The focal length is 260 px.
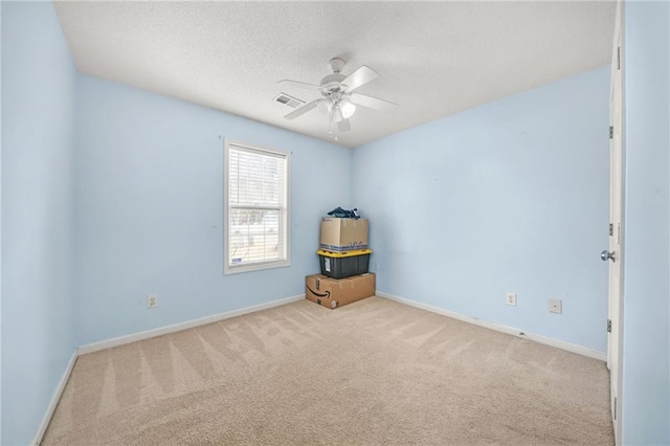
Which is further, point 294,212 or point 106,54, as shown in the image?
point 294,212

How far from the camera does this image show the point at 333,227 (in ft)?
12.4

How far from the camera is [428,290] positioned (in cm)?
338

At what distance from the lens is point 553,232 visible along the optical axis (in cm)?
240

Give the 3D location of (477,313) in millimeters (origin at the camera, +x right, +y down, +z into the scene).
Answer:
(1611, 1021, 2908)

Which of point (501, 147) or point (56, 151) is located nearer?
point (56, 151)

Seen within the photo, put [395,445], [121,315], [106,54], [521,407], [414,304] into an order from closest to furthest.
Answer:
[395,445]
[521,407]
[106,54]
[121,315]
[414,304]

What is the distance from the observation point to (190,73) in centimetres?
226

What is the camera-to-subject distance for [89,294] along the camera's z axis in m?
2.29

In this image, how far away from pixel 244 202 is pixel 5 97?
89.1 inches

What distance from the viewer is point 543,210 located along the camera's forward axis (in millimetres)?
2455

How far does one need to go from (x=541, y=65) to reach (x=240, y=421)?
341 centimetres

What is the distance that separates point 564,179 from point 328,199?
9.39ft

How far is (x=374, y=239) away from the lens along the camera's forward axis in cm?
411

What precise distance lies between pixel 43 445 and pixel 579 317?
12.5 ft

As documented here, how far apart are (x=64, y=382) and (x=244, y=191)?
2272mm

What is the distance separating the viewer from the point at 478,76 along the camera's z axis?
232cm

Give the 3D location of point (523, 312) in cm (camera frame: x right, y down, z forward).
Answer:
(189, 90, 258)

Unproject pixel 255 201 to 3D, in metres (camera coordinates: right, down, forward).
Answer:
(-1.05, -0.28, 3.42)

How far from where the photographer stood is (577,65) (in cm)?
213

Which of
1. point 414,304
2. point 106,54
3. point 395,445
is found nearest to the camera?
point 395,445

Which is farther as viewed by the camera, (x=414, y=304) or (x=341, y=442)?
(x=414, y=304)

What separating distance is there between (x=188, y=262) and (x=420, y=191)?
9.75 ft
